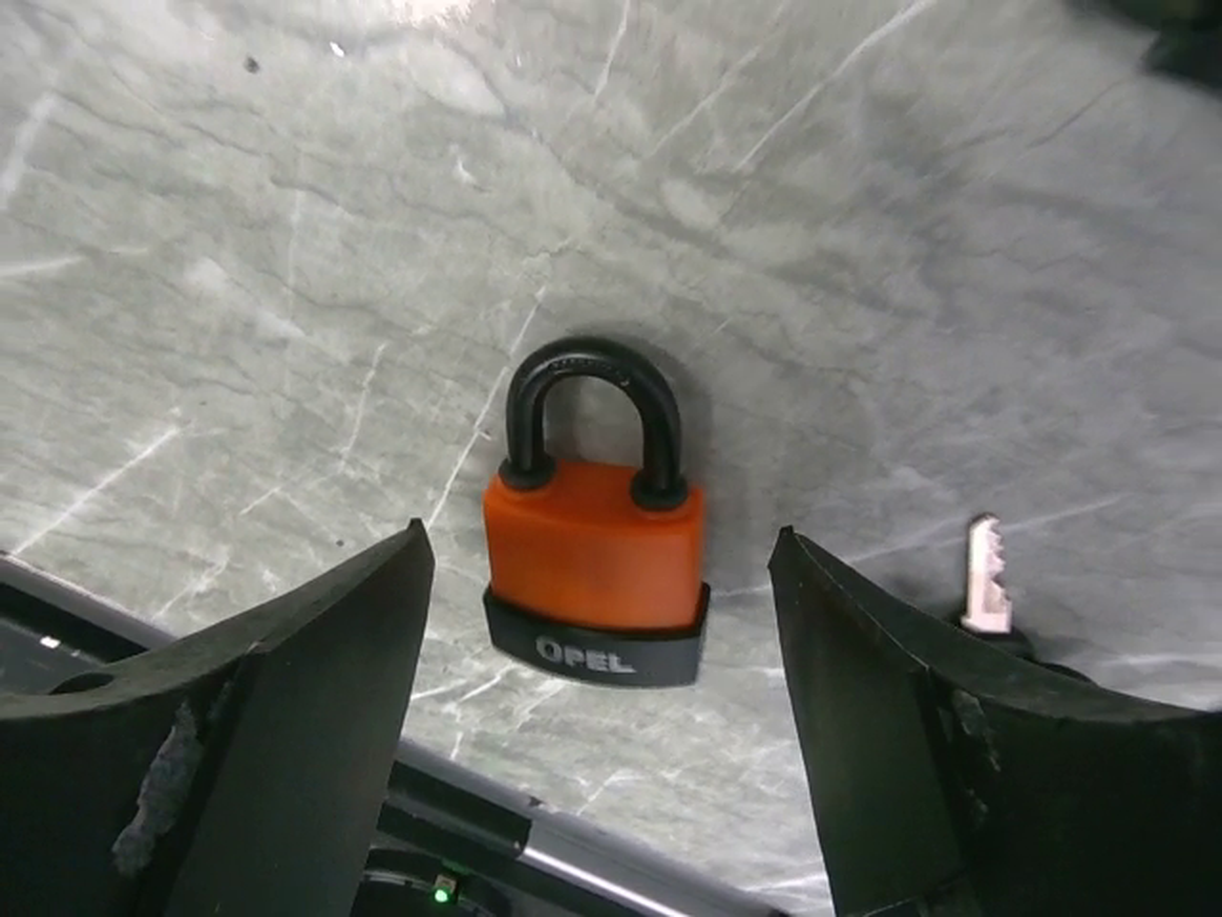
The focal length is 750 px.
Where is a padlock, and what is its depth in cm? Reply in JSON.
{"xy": [596, 597], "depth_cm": 14.3}
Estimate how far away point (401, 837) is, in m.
0.269
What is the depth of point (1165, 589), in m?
0.146
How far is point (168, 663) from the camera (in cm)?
8.1
